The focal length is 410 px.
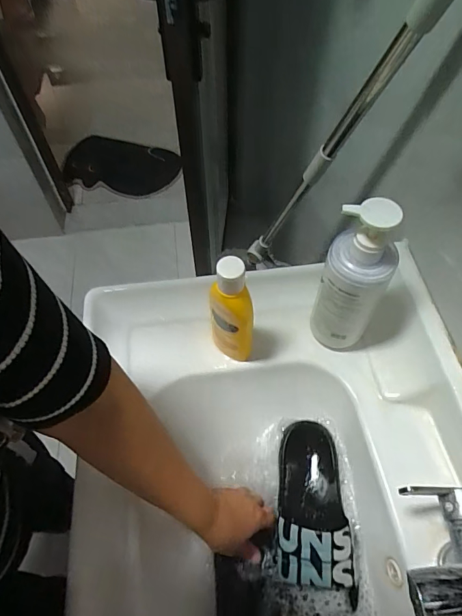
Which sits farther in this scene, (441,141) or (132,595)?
(441,141)

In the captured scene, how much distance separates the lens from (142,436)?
0.410 meters

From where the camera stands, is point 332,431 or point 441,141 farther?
point 332,431

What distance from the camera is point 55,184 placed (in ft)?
5.719

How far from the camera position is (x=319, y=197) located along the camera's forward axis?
122.8 centimetres

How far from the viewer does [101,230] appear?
1.883m

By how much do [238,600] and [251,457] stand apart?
17.2cm

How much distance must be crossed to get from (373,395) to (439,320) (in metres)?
0.133

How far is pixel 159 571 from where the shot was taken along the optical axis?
19.19 inches

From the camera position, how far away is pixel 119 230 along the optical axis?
184.0 centimetres

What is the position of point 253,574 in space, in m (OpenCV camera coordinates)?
(0.029, 0.341, 0.531)

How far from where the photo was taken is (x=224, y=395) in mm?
605

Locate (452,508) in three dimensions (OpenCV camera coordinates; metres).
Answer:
(0.229, 0.208, 0.429)

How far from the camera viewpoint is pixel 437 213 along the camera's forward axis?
57.3 centimetres

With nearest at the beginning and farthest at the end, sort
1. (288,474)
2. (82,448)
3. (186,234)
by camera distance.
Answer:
(82,448) < (288,474) < (186,234)

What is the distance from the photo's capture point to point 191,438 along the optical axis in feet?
1.986

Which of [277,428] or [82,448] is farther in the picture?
[277,428]

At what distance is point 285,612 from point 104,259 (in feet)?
4.937

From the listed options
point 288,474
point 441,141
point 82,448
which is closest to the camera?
point 82,448

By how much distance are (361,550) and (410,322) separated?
0.310m

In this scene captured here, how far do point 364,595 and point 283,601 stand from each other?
103 millimetres

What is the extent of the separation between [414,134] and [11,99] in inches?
54.43

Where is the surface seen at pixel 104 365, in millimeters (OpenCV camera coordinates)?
(-112, 51, 369)
